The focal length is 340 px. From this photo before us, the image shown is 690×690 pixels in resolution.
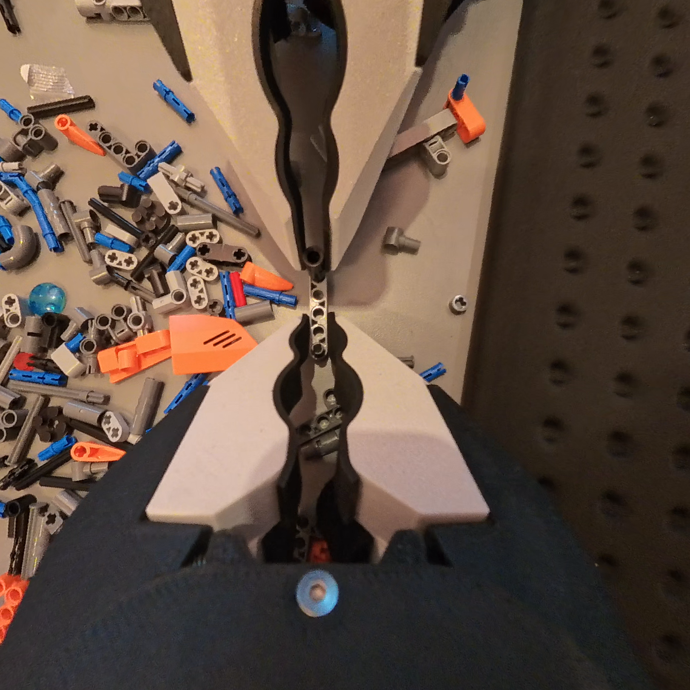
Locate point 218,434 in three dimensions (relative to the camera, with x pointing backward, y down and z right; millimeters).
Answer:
(-77, 21, -29)

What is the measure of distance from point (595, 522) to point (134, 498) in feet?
0.486

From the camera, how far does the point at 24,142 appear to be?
152 millimetres

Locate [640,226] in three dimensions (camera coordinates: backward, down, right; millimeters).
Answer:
(-142, -45, 113)

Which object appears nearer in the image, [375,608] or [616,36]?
[375,608]

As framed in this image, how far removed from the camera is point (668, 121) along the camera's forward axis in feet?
0.484

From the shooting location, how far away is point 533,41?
0.522 ft

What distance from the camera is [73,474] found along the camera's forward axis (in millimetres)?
135

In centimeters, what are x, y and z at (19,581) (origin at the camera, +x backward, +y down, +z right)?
(-13.1, 10.0, -13.7)

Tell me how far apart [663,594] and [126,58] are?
0.319m

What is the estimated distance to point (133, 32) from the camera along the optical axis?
0.169 metres

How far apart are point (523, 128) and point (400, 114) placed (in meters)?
0.083

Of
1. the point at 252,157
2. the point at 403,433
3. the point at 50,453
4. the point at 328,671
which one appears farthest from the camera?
the point at 50,453

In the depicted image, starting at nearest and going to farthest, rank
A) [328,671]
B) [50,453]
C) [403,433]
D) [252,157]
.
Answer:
[328,671]
[403,433]
[252,157]
[50,453]

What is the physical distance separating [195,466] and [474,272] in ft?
0.456

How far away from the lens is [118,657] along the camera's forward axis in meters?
0.040

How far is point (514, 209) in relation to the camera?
148 mm

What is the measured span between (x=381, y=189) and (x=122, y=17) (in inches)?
6.12

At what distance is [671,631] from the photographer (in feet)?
0.403

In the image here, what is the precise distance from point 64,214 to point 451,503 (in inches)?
7.67

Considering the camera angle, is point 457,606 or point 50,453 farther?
point 50,453

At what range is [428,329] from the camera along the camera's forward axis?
0.155 metres

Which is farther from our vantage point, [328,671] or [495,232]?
[495,232]
